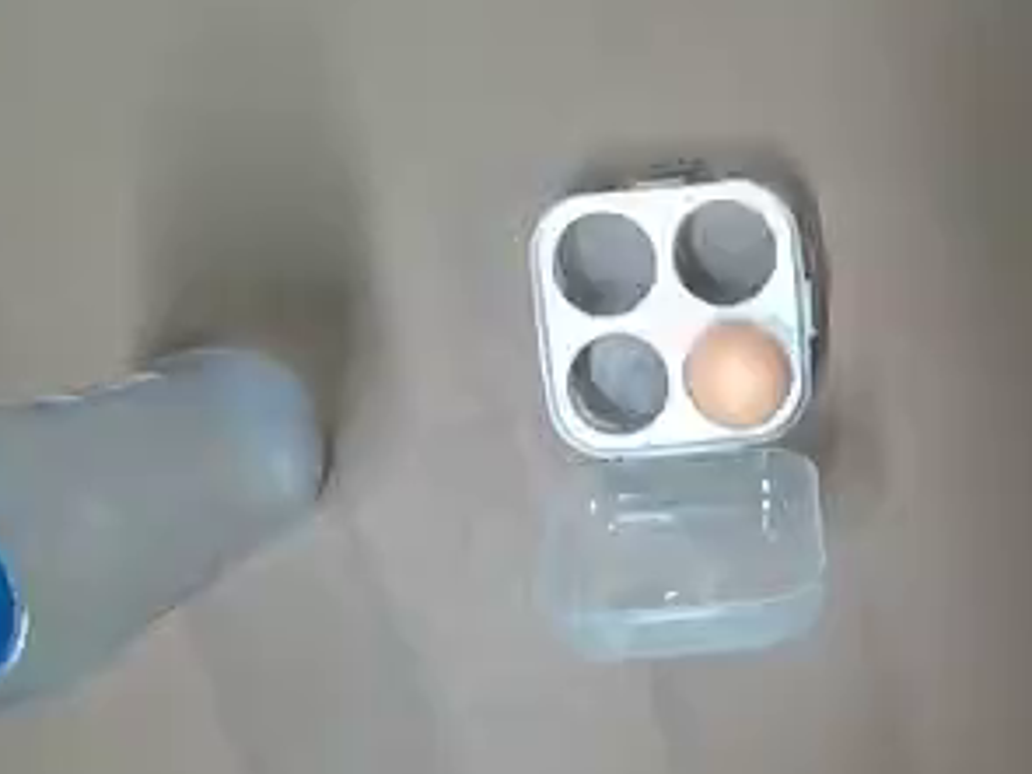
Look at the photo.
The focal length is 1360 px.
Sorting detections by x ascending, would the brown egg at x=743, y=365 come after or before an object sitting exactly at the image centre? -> after
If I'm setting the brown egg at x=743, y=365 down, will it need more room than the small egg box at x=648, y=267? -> no
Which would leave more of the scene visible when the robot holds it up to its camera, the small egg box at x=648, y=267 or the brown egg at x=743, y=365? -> the brown egg
